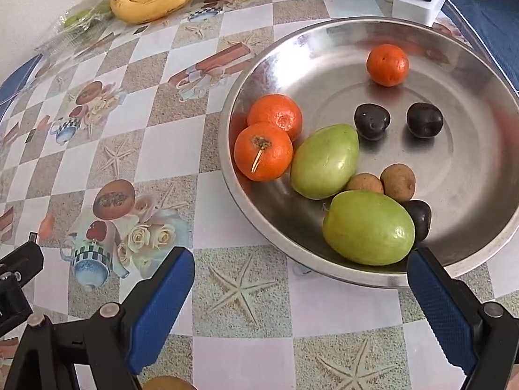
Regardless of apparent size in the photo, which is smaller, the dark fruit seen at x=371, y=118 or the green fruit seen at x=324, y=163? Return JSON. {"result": "dark fruit"}
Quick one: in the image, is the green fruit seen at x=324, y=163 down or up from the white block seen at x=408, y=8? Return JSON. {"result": "down"}
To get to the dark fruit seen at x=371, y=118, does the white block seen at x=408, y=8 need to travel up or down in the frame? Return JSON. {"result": "down"}
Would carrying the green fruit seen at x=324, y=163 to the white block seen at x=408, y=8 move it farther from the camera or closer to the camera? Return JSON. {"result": "farther"}
